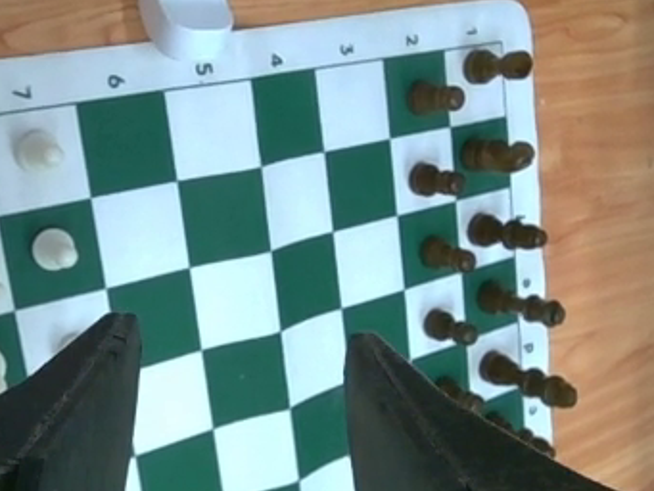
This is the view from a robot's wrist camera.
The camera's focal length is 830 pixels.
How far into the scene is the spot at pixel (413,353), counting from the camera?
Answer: 16.6 in
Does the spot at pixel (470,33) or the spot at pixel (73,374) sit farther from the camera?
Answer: The spot at pixel (470,33)
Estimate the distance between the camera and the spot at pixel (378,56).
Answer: 15.1 in
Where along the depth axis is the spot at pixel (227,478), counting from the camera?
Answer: 14.6 in
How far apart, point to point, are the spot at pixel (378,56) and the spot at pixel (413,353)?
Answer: 5.8 in
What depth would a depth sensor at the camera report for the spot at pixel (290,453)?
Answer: 15.2 in
